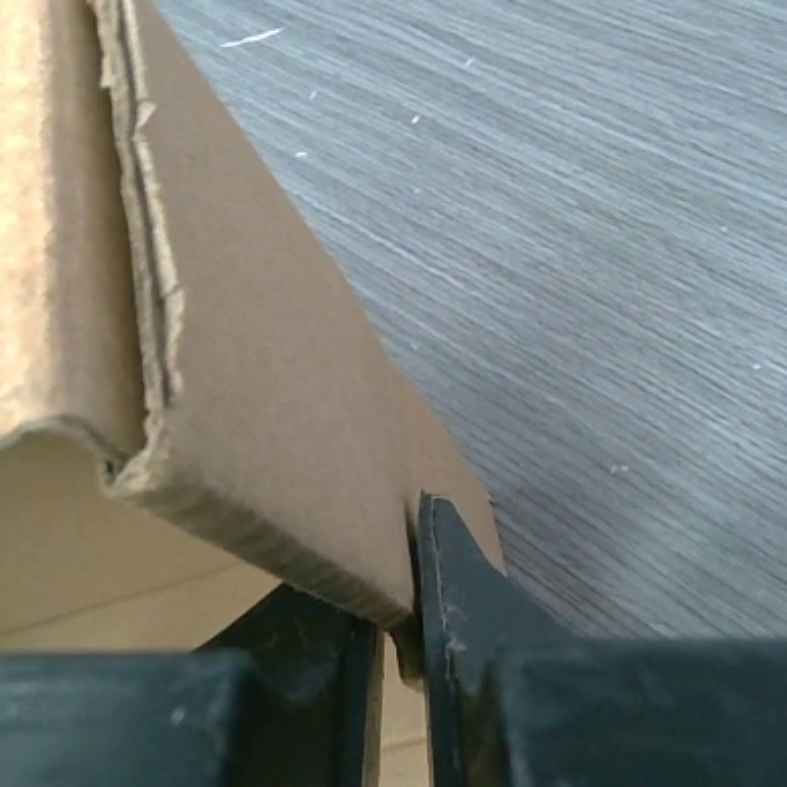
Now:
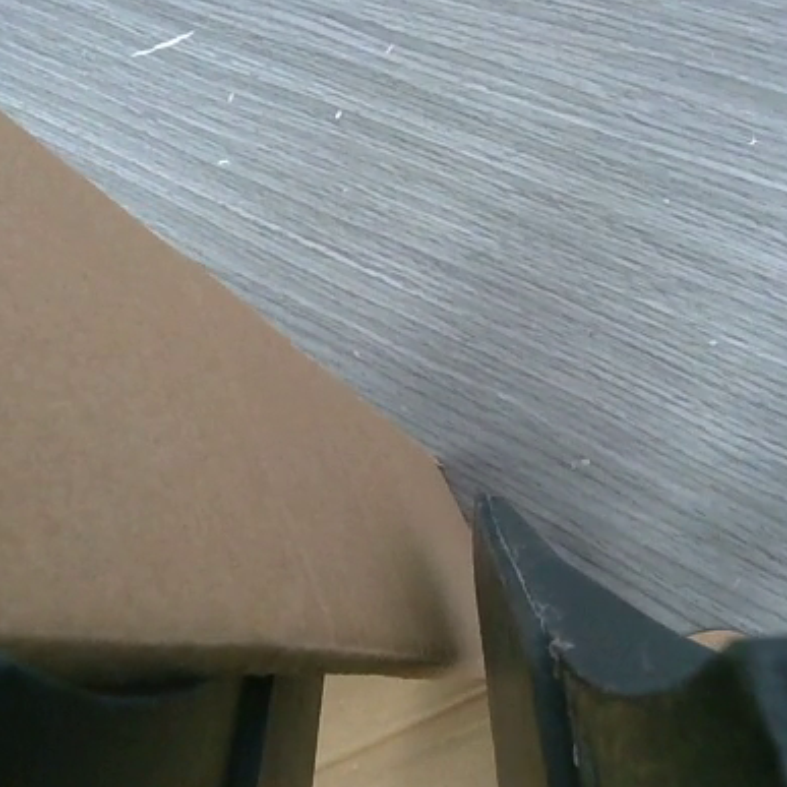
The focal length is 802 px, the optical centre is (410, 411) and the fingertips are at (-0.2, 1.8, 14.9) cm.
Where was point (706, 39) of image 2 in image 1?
[775, 79]
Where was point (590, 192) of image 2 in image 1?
[651, 214]
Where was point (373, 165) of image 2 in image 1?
[444, 170]
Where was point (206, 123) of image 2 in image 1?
[287, 115]
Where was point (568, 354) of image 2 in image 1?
[616, 365]
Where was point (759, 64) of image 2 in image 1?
out of view
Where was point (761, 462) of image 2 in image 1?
out of view
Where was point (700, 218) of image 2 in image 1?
[754, 248]
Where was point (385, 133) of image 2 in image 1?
[459, 140]
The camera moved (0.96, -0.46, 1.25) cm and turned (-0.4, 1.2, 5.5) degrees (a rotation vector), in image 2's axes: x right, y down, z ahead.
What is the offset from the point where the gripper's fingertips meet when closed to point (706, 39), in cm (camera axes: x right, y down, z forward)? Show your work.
In image 1: (775, 79)
Lens distortion: small
With the camera's turn undone = (775, 79) rotated by (0.4, -1.2, -5.5) degrees = (723, 43)
Disparity in x = 723 − 706 = 17 px
Pixels from centre = 723 − 410 = 313 px
Depth = (focal length × move right − pixels from centre × move ahead) ÷ disparity = (802 × 0.96 − 313 × 1.25) ÷ 17 = (769.92 − 391.25) ÷ 17 = 378.67 ÷ 17 = 22.3 cm
Right of the camera ≈ 8.3 cm
Down from the camera ≈ -10.5 cm
From the fingertips = (right, down, depth) − fingertips = (8.3, -10.5, 22.3) − (-0.2, 1.8, 14.9) = (8.5, -12.3, 7.4) cm
If I closed now, would that point be between the fingertips? no
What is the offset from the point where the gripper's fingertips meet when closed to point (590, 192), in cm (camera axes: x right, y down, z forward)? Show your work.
In image 1: (651, 214)
Lens distortion: small
With the camera's turn undone = (651, 214) rotated by (0.4, -1.2, -5.5) degrees = (613, 188)
Disparity in x = 613 − 590 = 23 px
Pixels from centre = 613 − 410 = 203 px
Depth = (focal length × move right − pixels from centre × move ahead) ÷ disparity = (802 × 0.96 − 203 × 1.25) ÷ 23 = (769.92 − 253.75) ÷ 23 = 516.17 ÷ 23 = 22.4 cm
Right of the camera = (x − centre x) × depth ÷ focal length = (590 − 410) × 22.4 ÷ 802 = 5.0 cm
Down from the camera = (y − centre y) × depth ÷ focal length = (192 − 411) × 22.4 ÷ 802 = -6.1 cm
From the fingertips = (right, down, depth) − fingertips = (5.0, -6.1, 22.4) − (-0.2, 1.8, 14.9) = (5.2, -7.9, 7.5) cm
If I closed now, would that point be between the fingertips? no
